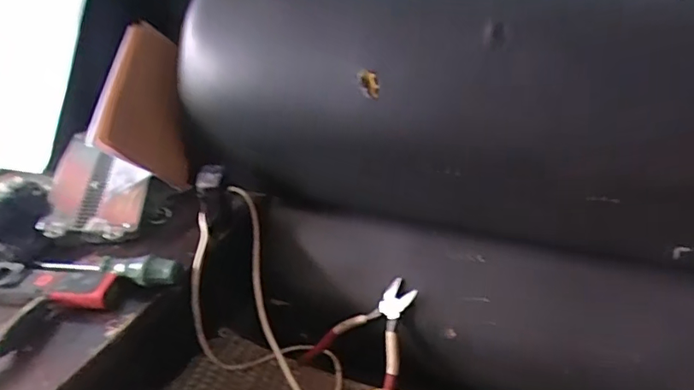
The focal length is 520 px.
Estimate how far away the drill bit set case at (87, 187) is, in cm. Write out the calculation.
Opposite edges: (85, 133), (48, 237)
Real size parallel to the image plane: about 14.5 cm
Apparent size = sqrt((85 - 48)^2 + (237 - 133)^2) = 110 px
Distance from the camera = focal length * real size / apparent size = 520 * 14.5 / 110 = 68.5 cm
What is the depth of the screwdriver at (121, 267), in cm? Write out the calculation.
Opposite edges: (35, 267), (183, 267)
Real size parallel to the image plane: about 16.8 cm
Apparent size = 183 - 35 = 148 px
Distance from the camera = focal length * real size / apparent size = 520 * 16.8 / 148 = 59.0 cm
